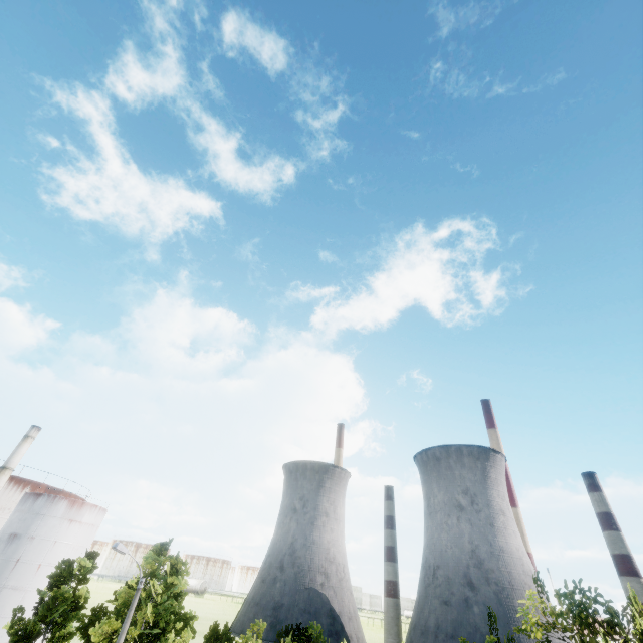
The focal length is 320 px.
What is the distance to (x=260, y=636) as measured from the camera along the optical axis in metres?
19.4

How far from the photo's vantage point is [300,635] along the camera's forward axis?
1720cm

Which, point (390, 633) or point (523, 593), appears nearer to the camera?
point (523, 593)

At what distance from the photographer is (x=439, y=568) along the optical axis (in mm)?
71625

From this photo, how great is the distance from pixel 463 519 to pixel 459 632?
2031 centimetres

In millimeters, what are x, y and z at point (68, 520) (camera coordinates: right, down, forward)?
(-40206, 31733, 51156)

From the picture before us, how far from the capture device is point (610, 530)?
6812 centimetres

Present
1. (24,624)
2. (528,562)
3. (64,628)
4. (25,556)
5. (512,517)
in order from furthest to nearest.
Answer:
(512,517) > (528,562) > (25,556) > (64,628) > (24,624)

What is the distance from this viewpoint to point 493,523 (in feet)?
242

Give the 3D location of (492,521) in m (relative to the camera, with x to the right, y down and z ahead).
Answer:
(39.49, 46.21, 74.12)

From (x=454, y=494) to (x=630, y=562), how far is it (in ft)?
108

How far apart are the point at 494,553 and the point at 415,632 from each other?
23.4 m

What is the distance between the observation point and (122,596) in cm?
2116

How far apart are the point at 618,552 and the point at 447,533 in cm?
3272

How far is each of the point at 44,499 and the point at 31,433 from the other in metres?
10.8

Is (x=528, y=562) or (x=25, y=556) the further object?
(x=528, y=562)

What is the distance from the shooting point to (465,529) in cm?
7375

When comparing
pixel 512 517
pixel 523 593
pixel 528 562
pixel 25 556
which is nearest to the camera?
pixel 25 556

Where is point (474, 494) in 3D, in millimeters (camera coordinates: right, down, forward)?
(37261, 42148, 78188)

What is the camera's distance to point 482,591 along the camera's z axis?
64438mm

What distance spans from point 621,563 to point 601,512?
8.91 m

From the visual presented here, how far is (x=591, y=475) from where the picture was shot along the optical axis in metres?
75.2

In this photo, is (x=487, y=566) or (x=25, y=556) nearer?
(x=25, y=556)
